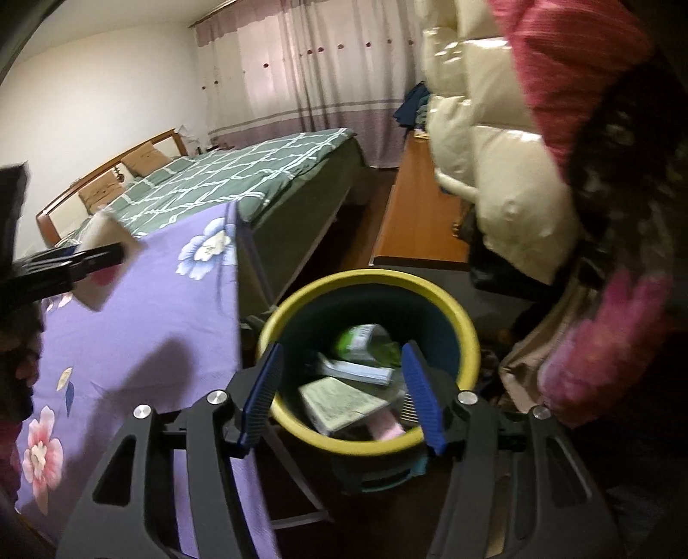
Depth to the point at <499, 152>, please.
17.5 centimetres

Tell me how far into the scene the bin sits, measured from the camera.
24.5 centimetres

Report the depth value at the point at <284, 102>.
246.6 centimetres

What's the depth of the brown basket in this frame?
I can't spot any brown basket.

